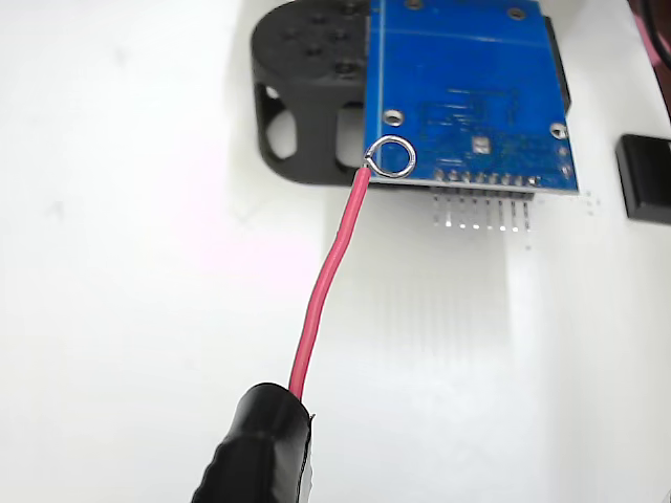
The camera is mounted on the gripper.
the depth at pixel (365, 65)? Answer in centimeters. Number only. 32.0
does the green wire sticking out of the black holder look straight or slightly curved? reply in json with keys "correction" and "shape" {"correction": "the wire is pinkish red, not green", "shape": "slightly curved"}
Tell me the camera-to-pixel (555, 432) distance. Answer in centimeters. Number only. 30.6
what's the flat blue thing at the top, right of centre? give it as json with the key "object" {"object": "circuit board"}
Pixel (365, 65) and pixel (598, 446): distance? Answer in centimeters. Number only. 20.4
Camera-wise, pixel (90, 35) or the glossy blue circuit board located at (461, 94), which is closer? glossy blue circuit board located at (461, 94)
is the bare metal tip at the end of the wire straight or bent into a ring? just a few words bent into a ring
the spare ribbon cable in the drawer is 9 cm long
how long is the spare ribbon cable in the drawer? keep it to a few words 9 cm
